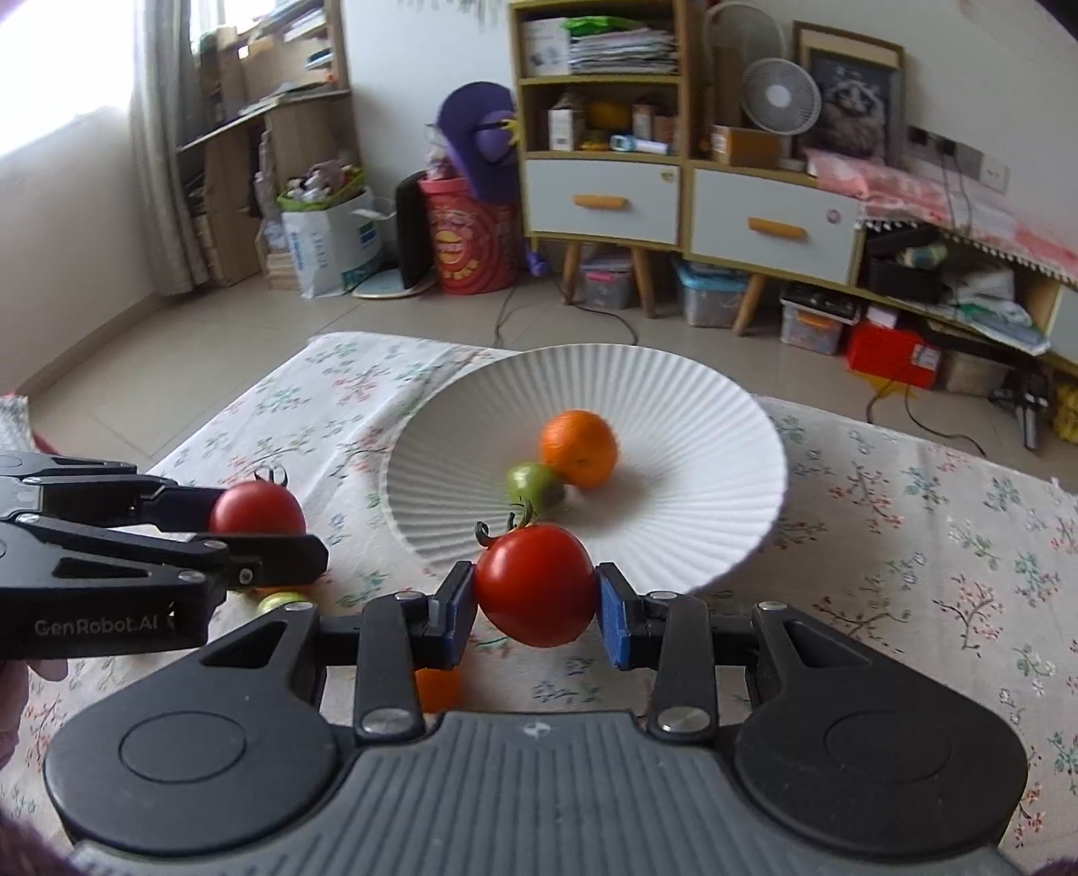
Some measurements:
Check whether the width of the orange fruit seen at (578, 445) is under 0.84 in. True or false?
=> false
Looking at this photo, what's the depth of the white ribbed plate seen at (694, 490)?
=> approximately 10 in
Which is nearest the camera out of the green fruit seen at (533, 482) and the large tomato seen at (537, 588)?
=> the large tomato
